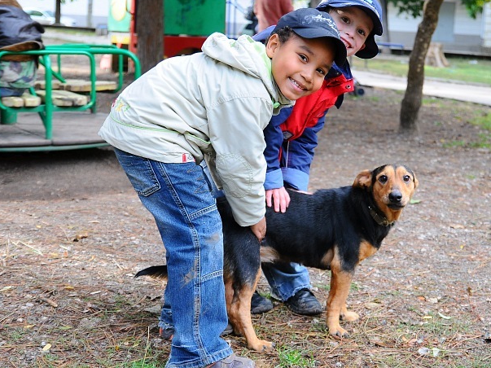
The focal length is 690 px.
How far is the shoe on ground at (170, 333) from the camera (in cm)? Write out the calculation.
Opposite edges: (158, 334), (233, 330)
True span ~ 36.2 cm
Apparent span = sqrt((233 - 158)**2 + (334 - 330)**2) = 75 px
Depth = focal length * true span / apparent span = 690 * 36.2 / 75 = 333.0 cm
